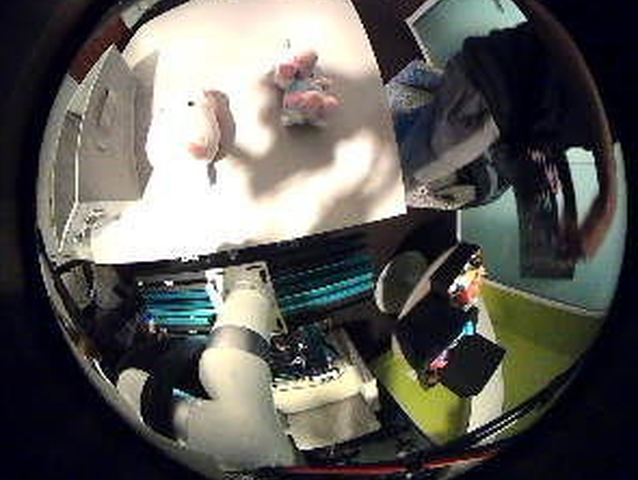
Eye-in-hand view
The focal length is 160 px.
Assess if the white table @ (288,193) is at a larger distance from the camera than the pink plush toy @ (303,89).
yes
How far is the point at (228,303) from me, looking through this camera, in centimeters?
Roughly 26.2 cm from the viewpoint.
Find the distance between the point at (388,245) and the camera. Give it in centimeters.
126.4 cm from the camera.
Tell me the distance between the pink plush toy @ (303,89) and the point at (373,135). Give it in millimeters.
approx 171 mm
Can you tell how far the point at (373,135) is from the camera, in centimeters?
It's roughly 27.8 cm from the lens.
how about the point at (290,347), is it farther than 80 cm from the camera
no
